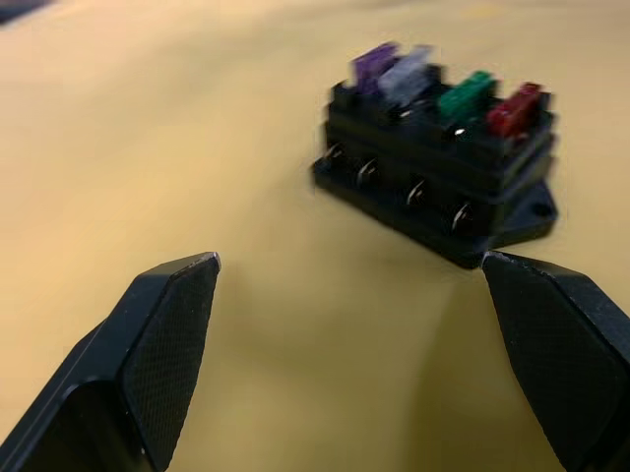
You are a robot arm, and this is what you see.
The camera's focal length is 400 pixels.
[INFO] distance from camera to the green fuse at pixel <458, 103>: 4 inches
